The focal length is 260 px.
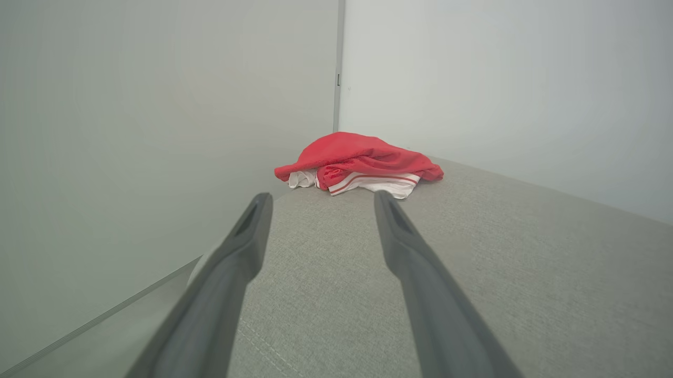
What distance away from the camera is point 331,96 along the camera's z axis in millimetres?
847

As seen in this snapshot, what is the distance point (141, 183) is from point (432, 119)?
711 mm

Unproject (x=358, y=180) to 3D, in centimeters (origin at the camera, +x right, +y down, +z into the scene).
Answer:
(3.8, -0.2, 41.4)

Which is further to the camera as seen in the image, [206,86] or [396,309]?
[206,86]

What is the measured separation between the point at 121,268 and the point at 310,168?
0.41 meters

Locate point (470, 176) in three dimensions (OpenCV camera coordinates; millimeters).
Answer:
(248, -10, 465)

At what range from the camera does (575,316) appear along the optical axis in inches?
8.78

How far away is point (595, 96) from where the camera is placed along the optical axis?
0.51 meters

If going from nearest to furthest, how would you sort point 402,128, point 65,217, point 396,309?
point 396,309
point 65,217
point 402,128

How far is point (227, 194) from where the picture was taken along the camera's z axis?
0.62m

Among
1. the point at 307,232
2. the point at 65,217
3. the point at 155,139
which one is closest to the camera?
the point at 307,232

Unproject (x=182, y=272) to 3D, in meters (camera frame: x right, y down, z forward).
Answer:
(-0.348, 0.209, 0.582)

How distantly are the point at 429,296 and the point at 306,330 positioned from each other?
208 mm

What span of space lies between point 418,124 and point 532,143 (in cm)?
28.7

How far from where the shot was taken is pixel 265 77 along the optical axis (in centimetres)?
61.3

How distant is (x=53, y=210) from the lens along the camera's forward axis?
360 millimetres

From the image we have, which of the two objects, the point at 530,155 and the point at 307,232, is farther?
the point at 530,155

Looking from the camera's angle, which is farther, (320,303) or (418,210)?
(418,210)

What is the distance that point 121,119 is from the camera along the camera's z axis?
1.314ft

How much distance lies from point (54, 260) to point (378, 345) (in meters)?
0.50

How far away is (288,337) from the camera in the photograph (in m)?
0.23

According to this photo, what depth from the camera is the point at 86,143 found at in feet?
1.22

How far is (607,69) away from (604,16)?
0.329 ft
